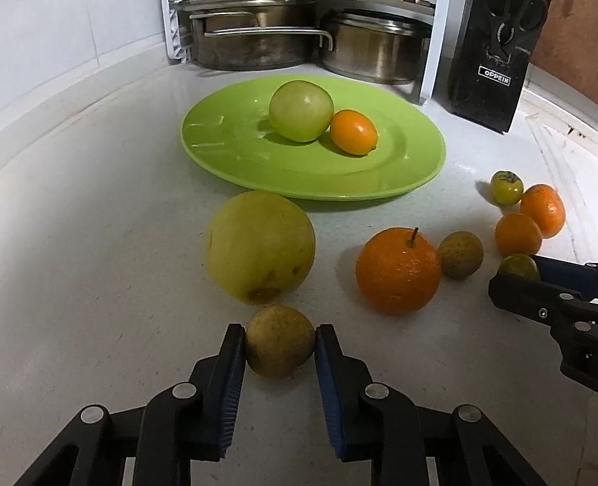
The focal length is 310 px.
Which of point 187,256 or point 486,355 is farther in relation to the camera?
point 187,256

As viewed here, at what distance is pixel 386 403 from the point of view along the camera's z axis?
70 mm

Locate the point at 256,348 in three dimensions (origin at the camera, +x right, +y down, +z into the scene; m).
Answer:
(-0.015, 0.037, 0.105)

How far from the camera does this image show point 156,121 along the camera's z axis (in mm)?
281

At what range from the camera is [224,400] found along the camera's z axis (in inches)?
2.91

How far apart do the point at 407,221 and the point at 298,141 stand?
4.05 inches

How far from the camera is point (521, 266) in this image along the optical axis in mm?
140

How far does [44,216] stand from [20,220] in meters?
0.031

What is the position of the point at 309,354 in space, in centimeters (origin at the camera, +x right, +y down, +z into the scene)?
(0.4, 4.2, 11.2)

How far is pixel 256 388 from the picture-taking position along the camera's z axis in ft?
0.393

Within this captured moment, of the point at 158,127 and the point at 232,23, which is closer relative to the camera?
the point at 158,127

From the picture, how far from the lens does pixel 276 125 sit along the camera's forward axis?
22.2 centimetres

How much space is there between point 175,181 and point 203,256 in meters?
0.078

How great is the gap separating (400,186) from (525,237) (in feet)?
0.292

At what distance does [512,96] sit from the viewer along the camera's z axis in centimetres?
28.0

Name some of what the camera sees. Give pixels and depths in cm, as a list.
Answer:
- small round brownish fruit [279,342]: 10.5 cm
- white worktop [80,274]: 15.1 cm

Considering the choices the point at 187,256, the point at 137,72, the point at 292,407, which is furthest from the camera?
the point at 137,72

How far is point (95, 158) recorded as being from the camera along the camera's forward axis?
23.5 centimetres
